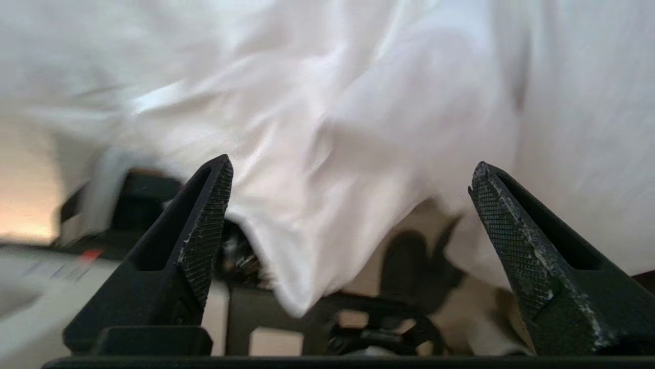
(1) The point at <565, 108> to the point at <305, 96>, how far, in meters? A rough figure will do.
Solution: 0.18
(2) What's the distance between the point at <437, 20> and the point at <596, 25>, in meters? A rough figure will do.
Solution: 0.09
(3) What distance is the point at <305, 96> from the camera at, in meters? A rough figure will do.
Solution: 0.25
(4) is the point at <437, 20> further away than 0.099 m from cam
Solution: yes
(5) Tell me how far into the scene the point at <625, 88> sits, measured from the camera. Report lengths in meters. A rough figure will do.
Solution: 0.21
